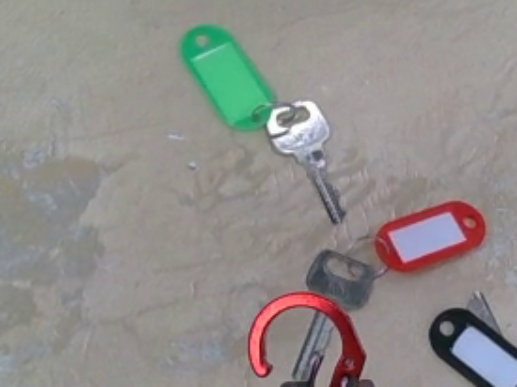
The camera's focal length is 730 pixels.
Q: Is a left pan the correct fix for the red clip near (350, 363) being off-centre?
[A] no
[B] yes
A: [A] no
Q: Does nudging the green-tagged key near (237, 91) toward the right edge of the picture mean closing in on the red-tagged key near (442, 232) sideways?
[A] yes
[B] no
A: [A] yes
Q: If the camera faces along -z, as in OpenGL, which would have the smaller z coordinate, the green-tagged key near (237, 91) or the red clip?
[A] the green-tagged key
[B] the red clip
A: [A] the green-tagged key
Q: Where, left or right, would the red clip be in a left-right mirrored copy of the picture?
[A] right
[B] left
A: [B] left
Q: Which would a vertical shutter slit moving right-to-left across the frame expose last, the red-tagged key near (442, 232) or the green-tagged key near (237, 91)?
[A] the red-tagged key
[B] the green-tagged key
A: [B] the green-tagged key
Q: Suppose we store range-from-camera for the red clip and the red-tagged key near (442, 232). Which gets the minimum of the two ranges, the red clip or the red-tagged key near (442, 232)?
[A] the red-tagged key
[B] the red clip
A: [B] the red clip
